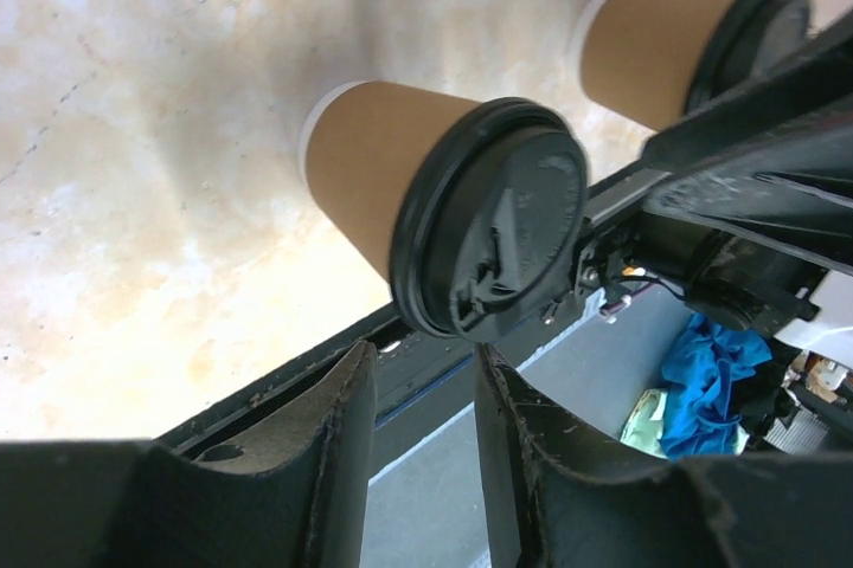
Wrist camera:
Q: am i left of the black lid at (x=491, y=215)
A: Yep.
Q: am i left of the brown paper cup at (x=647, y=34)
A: Yep.
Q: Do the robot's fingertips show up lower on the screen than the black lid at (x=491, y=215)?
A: Yep.
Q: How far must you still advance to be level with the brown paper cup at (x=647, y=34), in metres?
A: Approx. 0.18 metres.
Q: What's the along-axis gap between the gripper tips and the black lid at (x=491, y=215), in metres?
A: Approx. 0.03 metres.
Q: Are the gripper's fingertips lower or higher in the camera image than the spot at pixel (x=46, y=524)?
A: Higher.
